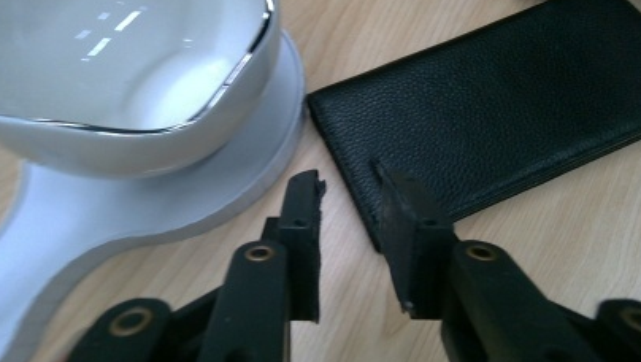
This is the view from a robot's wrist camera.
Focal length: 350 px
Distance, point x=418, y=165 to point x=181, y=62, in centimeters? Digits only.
14.8
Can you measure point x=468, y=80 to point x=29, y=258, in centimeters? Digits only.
24.4
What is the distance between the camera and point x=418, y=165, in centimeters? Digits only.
17.0
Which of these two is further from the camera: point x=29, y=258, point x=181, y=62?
point x=181, y=62
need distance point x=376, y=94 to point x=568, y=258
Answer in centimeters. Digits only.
12.1
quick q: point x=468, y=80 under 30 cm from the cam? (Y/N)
Y
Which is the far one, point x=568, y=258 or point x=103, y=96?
point x=103, y=96
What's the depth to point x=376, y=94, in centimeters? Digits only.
18.7
